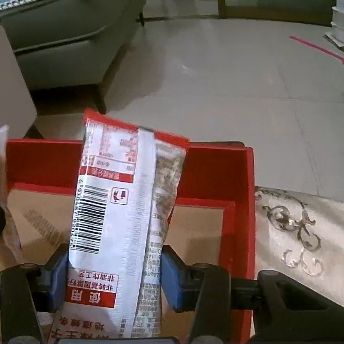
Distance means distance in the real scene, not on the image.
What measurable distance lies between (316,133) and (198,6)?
1339mm

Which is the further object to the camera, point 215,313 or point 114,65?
point 114,65

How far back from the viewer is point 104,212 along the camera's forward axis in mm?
131

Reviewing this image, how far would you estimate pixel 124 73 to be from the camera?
1.122 m

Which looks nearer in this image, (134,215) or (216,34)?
(134,215)

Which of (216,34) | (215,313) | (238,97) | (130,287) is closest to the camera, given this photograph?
(215,313)

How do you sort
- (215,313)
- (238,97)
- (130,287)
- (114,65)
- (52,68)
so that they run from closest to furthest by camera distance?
(215,313) → (130,287) → (52,68) → (238,97) → (114,65)

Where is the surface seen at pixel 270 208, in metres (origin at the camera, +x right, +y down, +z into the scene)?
(0.101, 0.036, 0.305)

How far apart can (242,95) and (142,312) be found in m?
0.922

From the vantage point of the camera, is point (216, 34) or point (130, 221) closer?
point (130, 221)

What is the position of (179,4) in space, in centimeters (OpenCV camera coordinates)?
(8.4, -108.6, 182.0)

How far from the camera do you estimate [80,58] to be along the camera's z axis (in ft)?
2.485

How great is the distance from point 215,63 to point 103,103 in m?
0.491

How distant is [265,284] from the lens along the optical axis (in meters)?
0.085

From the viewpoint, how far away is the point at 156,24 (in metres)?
1.549

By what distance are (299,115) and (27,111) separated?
759 millimetres

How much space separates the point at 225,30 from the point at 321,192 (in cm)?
104.7

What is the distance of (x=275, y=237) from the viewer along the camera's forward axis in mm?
275

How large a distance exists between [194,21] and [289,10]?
0.544 metres

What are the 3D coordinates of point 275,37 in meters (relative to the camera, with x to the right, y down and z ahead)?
(0.507, -0.628, 1.324)

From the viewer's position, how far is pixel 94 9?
68.2cm

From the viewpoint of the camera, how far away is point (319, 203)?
0.305 metres

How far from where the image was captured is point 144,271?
0.426 ft
